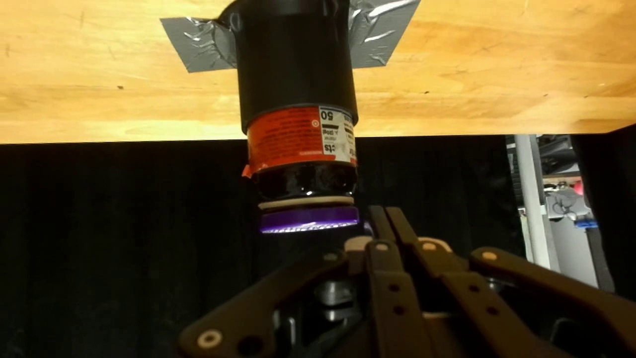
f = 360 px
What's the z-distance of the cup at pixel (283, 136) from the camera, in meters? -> 0.210 meters
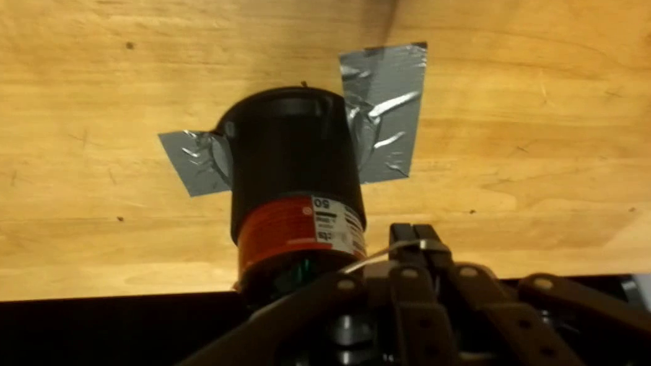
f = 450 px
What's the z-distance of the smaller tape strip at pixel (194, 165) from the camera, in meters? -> 0.314 meters
